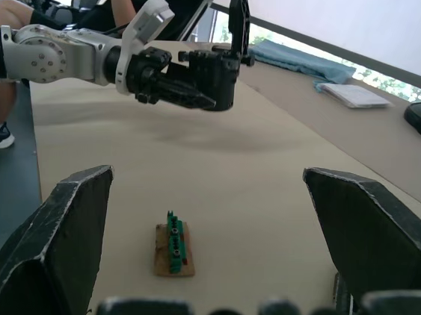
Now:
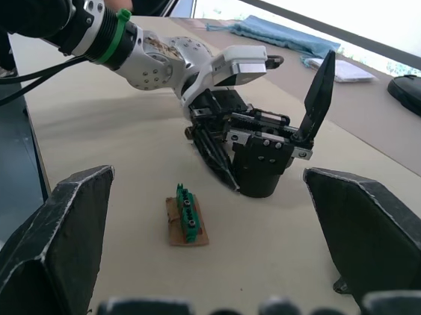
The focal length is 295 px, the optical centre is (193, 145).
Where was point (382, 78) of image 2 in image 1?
[398, 104]
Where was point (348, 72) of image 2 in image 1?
[362, 98]
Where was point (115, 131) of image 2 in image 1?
[115, 154]
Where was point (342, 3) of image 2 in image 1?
[358, 28]
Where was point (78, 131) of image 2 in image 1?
[79, 153]
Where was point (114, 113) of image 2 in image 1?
[117, 136]
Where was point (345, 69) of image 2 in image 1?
[359, 94]
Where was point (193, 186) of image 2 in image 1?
[185, 211]
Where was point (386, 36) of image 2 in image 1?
[404, 61]
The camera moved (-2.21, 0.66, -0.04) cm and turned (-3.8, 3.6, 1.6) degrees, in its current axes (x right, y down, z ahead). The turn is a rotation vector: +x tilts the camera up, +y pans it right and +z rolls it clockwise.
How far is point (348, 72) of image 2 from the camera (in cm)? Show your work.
Match in image 1: (362, 98)
Lens distortion: small
Without the rotation = (362, 98) rotated by (3.8, -3.6, -1.6) degrees = (339, 75)
Disparity in x = 339 − 348 = -9 px, too small to triangulate
Depth by eye ≈ 62.3 cm
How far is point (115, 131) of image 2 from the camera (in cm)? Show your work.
Match in image 1: (115, 154)
Lens distortion: small
Without the rotation = (115, 154) rotated by (3.8, -3.6, -1.6) degrees = (95, 137)
Disparity in x = 95 − 115 = -20 px
Pixels from centre = 95 − 193 = -98 px
Depth = (focal length × move right − pixels from centre × move ahead) ÷ disparity = (295 × (-2.21) − (-98) × (-0.04)) ÷ (-20) = (-651.95 − 3.92) ÷ (-20) = -655.87 ÷ (-20) = 32.8 cm
